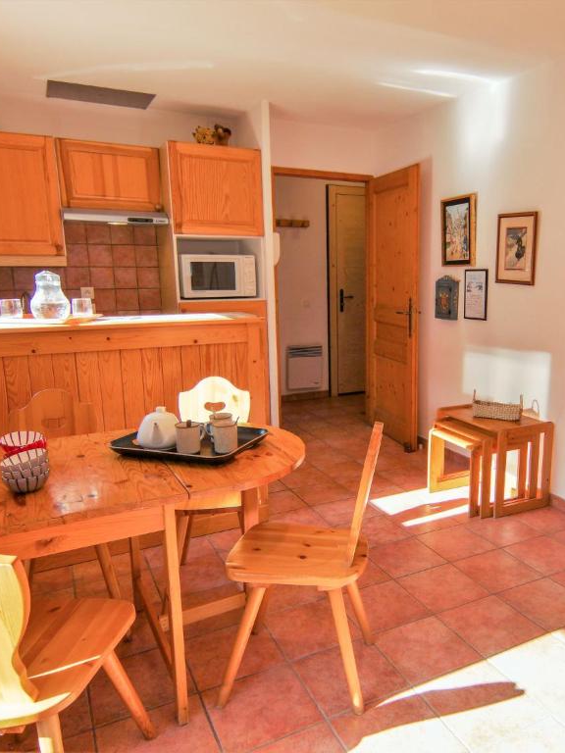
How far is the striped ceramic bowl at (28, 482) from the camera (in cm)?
159.2
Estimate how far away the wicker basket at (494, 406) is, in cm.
338.7
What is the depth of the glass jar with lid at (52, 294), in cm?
280.7
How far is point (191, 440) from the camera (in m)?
1.868
